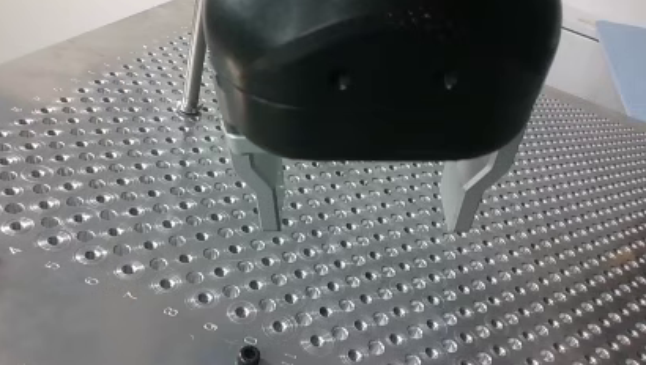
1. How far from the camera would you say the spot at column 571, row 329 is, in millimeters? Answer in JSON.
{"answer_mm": 298}
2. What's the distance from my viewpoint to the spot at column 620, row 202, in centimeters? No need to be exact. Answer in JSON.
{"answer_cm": 48}
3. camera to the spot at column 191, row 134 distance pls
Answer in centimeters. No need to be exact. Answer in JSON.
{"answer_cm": 36}
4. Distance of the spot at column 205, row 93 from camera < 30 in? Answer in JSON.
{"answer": true}
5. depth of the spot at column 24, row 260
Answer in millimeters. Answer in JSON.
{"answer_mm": 227}
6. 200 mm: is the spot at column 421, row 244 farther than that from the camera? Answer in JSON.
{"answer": true}
